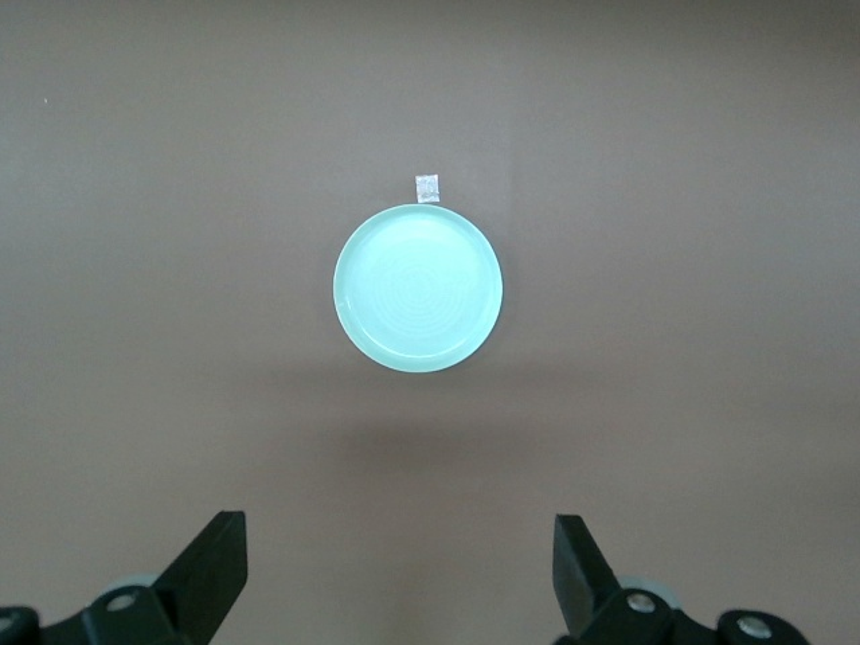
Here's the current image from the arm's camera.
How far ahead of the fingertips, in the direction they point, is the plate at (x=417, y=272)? 43.3cm
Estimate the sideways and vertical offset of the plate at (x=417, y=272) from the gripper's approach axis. left by 1.0cm, up by 8.8cm
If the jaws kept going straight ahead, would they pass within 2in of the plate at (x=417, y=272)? no
